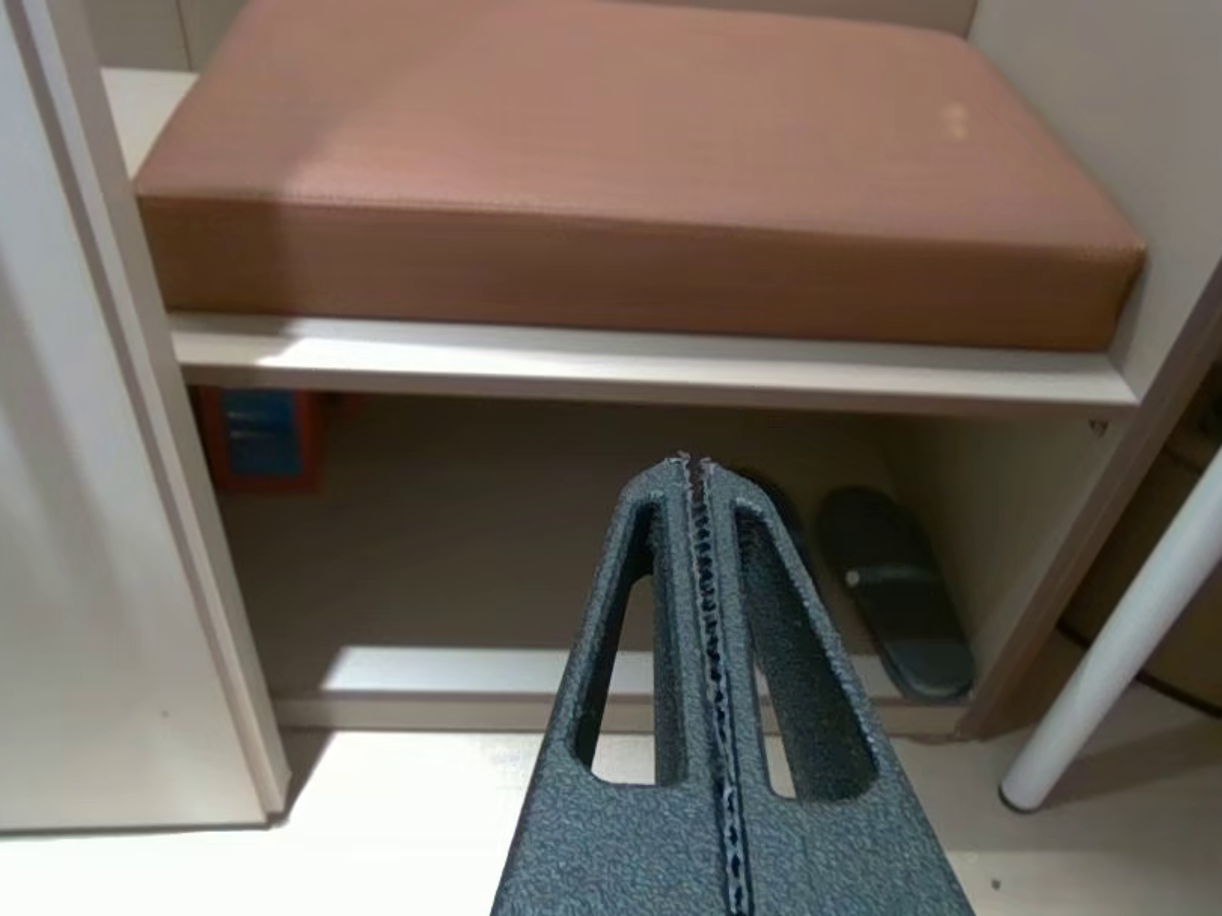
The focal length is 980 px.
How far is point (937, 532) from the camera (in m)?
1.020
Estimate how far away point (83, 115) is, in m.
0.455
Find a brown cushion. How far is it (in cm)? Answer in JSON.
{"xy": [582, 163], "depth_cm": 68.4}
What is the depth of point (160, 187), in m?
0.628
